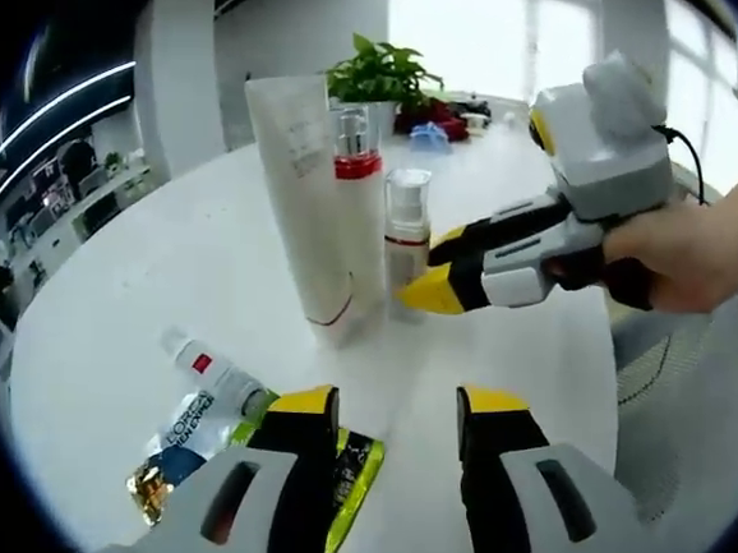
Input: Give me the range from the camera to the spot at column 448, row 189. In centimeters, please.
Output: 44.4cm
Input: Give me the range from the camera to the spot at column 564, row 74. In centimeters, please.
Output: 116.5cm
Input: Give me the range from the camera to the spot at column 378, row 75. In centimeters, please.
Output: 63.6cm
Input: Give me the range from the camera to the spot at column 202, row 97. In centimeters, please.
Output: 181.3cm
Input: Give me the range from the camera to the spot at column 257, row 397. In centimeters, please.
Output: 15.1cm
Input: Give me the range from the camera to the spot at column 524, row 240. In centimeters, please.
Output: 12.7cm
